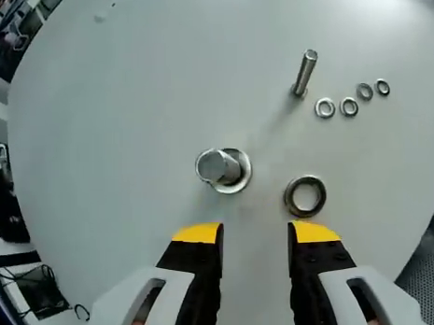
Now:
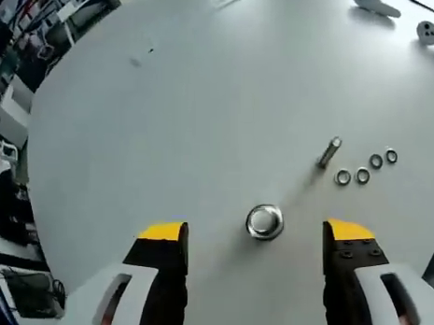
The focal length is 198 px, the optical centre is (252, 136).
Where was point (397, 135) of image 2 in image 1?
[387, 68]
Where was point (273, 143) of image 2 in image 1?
[239, 72]
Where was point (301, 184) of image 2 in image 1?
[275, 117]
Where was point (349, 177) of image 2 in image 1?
[333, 109]
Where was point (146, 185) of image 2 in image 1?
[107, 138]
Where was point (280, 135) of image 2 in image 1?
[248, 63]
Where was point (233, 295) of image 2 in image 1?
hidden
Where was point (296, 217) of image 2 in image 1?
[267, 157]
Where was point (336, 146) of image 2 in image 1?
[311, 59]
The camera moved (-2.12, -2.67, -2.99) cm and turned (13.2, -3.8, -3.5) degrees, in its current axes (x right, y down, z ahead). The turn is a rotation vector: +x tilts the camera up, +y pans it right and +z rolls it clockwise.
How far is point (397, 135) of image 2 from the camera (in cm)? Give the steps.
In image 1: (387, 68)
Lens distortion: too large to triangulate
Depth ≈ 21.4 cm
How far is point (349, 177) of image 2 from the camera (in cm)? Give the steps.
In image 1: (333, 109)
Lens distortion: too large to triangulate
Depth ≈ 20.0 cm
